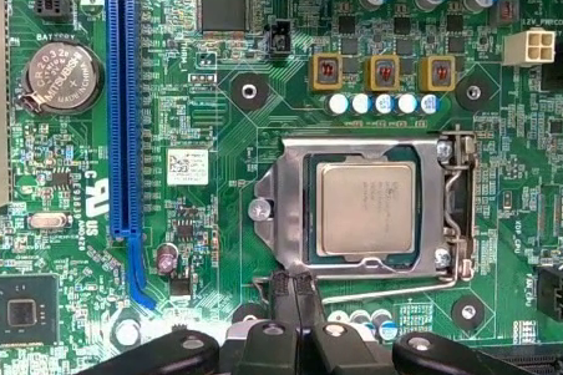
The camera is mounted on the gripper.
If you edit the photo so the coin battery at (62, 75) and the cpu trade places, would the cpu then be on the right or left of the coin battery at (62, 75)?
=> left
If something is placed just right of the coin battery at (62, 75) in the picture, is it on the side of the coin battery at (62, 75) that faces the cpu?
=> yes
Taking the top-left corner as the origin, which would have the maximum y pixel coordinate, the cpu or the coin battery at (62, 75)?
=> the cpu
